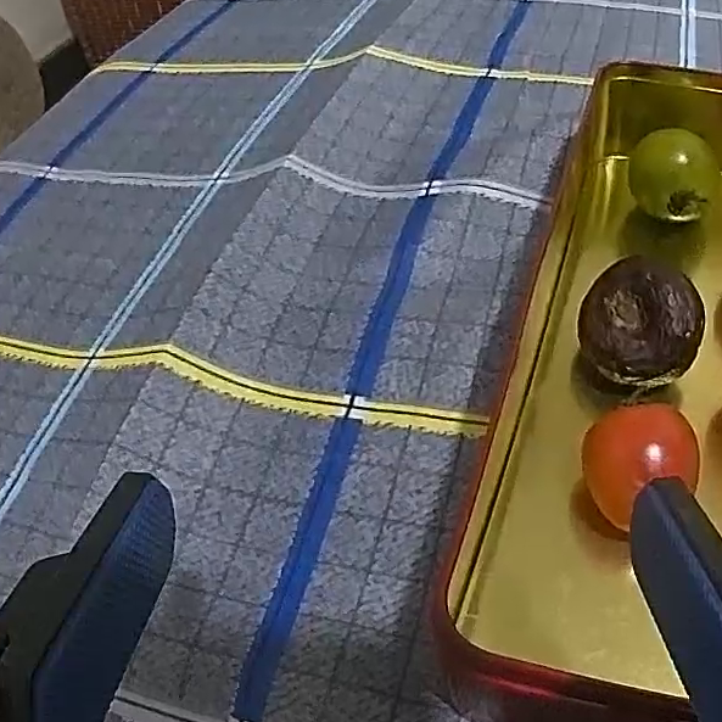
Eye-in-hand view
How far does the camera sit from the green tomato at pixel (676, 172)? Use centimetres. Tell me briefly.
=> The green tomato at pixel (676, 172) sits about 26 cm away.
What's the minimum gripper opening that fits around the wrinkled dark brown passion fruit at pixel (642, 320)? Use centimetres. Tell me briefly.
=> About 4 cm, judging by the image.
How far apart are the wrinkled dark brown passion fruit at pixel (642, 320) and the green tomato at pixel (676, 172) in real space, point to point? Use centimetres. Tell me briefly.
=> Looks like 7 cm.
